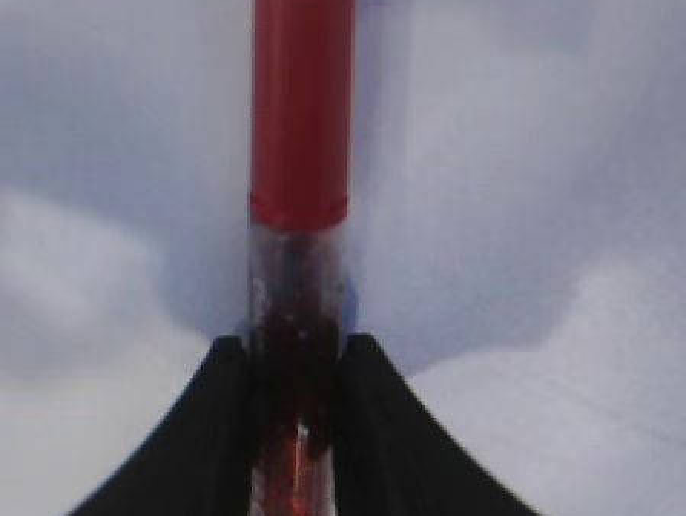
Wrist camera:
Which is the far one, the red cap at (300,166) or the spot at (280,482)?
Answer:
The spot at (280,482), by depth.
How far away does the spot at (521,185) sit from the point where this was shot? A rough figure will do.
Answer:
Estimated at 110mm.
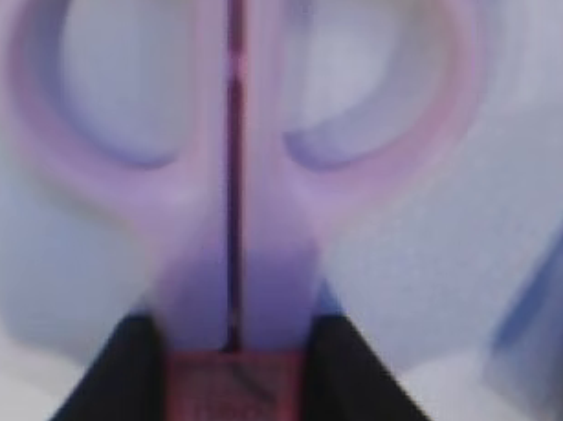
How far away does the spot at (342,112) sit from the point where this was shot? A rough figure will do.
Answer:
Estimated at 103mm.
